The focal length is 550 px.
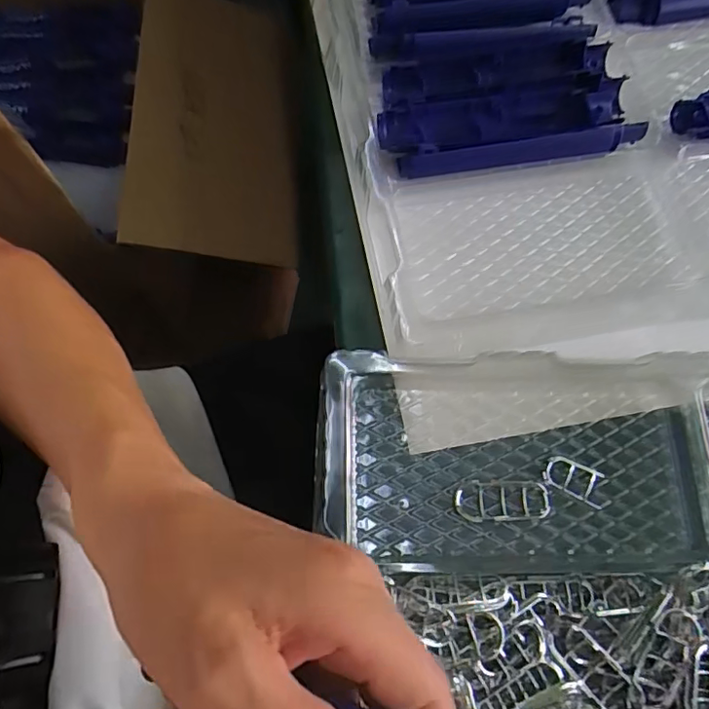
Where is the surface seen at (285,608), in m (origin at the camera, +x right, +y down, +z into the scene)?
(-0.021, 0.079, 0.171)

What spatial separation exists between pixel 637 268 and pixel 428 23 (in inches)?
9.26

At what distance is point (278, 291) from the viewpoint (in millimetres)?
610

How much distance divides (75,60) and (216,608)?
69.5 cm

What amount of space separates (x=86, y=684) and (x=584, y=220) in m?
0.41

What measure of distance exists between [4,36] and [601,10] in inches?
25.72

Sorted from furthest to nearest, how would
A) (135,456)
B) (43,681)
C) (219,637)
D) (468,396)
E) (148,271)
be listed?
(148,271), (468,396), (43,681), (135,456), (219,637)

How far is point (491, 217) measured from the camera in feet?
1.26

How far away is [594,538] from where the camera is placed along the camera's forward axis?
12.27 inches

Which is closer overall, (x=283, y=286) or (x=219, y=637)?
(x=219, y=637)

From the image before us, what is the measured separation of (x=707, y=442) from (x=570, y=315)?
0.11 metres

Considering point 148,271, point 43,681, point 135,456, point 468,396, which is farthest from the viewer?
point 148,271

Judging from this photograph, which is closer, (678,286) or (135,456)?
(135,456)

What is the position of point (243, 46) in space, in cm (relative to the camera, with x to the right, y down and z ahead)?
(-15.6, -43.6, 77.9)

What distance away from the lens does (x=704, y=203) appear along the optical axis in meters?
0.39

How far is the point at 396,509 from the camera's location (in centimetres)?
31.3

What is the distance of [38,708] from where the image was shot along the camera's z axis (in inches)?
9.99

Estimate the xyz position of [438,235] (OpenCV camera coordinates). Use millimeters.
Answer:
(58, -82, 378)

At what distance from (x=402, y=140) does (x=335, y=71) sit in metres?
0.09

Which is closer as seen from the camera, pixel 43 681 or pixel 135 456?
pixel 135 456

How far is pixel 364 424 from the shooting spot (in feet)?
1.07

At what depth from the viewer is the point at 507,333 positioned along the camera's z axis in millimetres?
348

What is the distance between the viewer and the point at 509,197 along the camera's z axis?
38.9 centimetres
